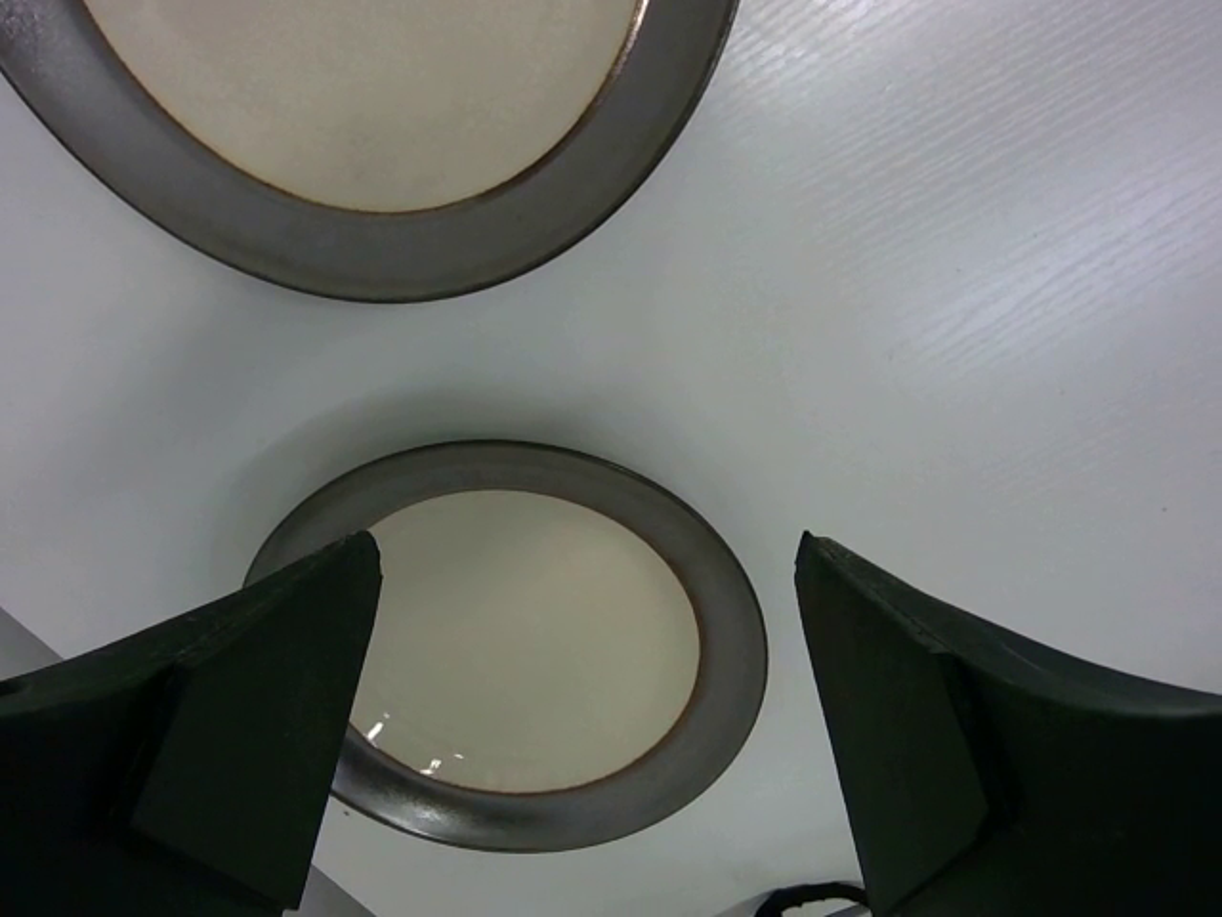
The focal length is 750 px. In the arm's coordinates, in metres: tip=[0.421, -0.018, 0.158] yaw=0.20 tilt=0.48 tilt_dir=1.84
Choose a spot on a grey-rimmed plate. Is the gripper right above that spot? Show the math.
Grey-rimmed plate: pixel (631, 801)
Going straight down, the gripper lands at: (611, 360)
Offset right in the picture ≈ 0.008 m
Offset up in the picture ≈ -0.213 m
Picture right, in the arm's axes = (cos(yaw), sin(yaw)) = (cos(0.20), sin(0.20)) = (0.980, 0.199)
Picture up, in the arm's axes = (-sin(yaw), cos(yaw)) = (-0.199, 0.980)
Move = offset right × picture right + offset up × picture up = 0.008 × (0.980, 0.199) + (-0.213) × (-0.199, 0.980) = (0.050, -0.207) m
Goal = tip + move = (0.421, -0.018) + (0.050, -0.207) = (0.471, -0.225) m
Length of the move = √(0.050² + (-0.207)²) = 0.213 m
Lined up (within 0.02 m)? 0.213 ≥ 0.02, so no
